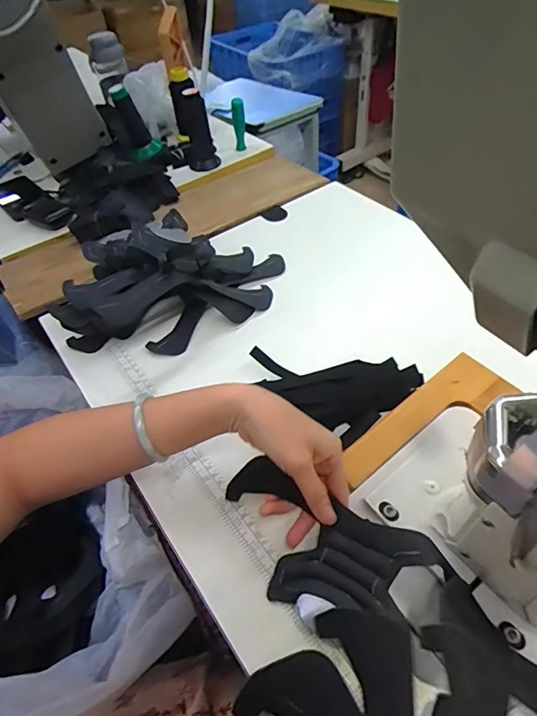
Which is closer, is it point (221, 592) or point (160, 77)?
point (221, 592)

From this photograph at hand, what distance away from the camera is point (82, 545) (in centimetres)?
59.9

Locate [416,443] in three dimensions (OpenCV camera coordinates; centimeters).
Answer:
(13.9, 8.0, 41.8)

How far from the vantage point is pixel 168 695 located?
19.07 inches

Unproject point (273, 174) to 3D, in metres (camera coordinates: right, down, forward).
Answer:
(0.009, -0.346, 0.840)

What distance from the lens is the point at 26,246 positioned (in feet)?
2.410

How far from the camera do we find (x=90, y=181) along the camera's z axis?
808 millimetres

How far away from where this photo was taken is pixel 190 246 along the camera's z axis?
569 millimetres

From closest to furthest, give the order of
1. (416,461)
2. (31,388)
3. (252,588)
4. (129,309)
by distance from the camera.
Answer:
(252,588) < (416,461) < (129,309) < (31,388)

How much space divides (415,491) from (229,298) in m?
0.333

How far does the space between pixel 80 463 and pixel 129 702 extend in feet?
1.035

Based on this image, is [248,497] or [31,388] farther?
[31,388]

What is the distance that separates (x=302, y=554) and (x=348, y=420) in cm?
14.0

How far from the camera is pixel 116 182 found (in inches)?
31.70

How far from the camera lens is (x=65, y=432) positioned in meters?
0.366

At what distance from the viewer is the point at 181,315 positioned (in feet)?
1.907

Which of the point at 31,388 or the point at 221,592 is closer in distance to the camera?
the point at 221,592

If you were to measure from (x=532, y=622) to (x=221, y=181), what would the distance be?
0.799m

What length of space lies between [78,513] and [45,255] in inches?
15.95

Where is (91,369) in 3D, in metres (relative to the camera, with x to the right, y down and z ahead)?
(-0.222, 0.014, 0.557)

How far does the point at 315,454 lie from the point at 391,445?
0.364 ft

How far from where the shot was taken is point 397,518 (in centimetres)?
37.3

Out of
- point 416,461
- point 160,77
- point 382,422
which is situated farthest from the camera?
point 160,77
